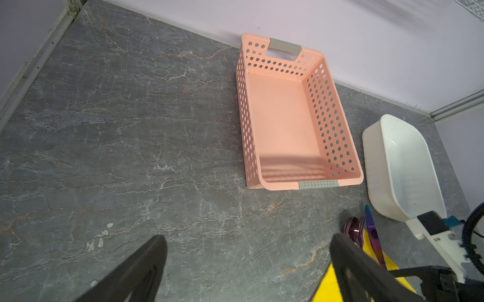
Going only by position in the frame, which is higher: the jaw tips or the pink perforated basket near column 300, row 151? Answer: The pink perforated basket near column 300, row 151.
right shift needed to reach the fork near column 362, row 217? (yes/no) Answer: Yes.
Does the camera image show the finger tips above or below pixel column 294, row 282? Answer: Above.
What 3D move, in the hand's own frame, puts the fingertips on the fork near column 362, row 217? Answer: Right by 10.4 inches / down by 8.2 inches / forward by 8.2 inches.
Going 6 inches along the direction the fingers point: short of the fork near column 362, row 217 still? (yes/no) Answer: Yes.
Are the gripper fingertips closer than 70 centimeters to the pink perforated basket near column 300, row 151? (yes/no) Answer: Yes.
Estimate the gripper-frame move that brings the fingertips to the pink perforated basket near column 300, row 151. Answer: Right by 5.1 inches / down by 3.5 inches / forward by 10.9 inches.
